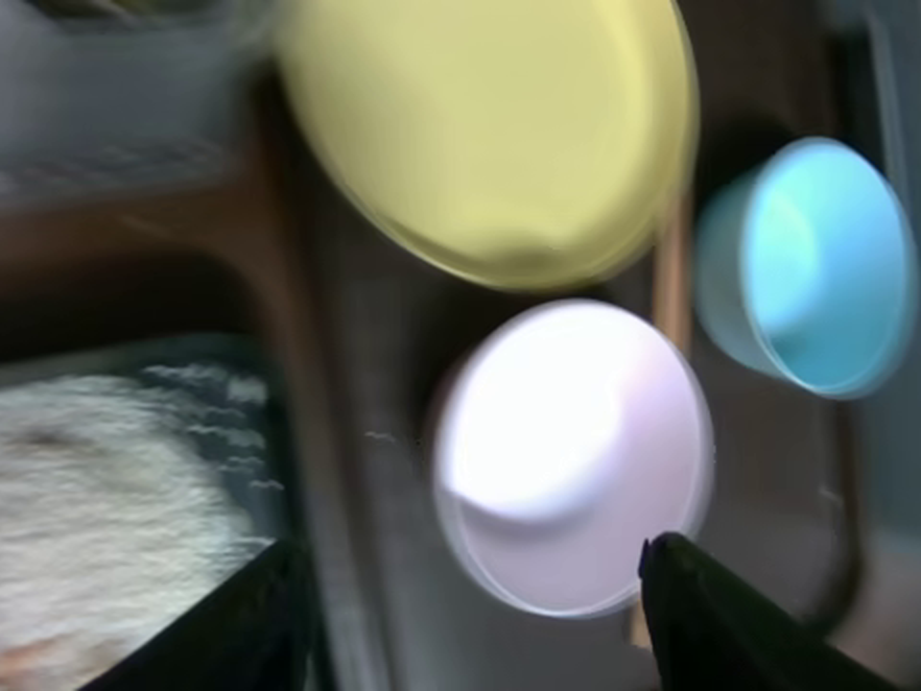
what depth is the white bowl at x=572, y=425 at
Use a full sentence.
The white bowl at x=572, y=425 appears at a camera distance of 11.3 in.
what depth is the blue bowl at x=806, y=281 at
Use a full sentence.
The blue bowl at x=806, y=281 appears at a camera distance of 13.7 in.
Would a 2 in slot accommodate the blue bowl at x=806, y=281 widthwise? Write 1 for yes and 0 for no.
0
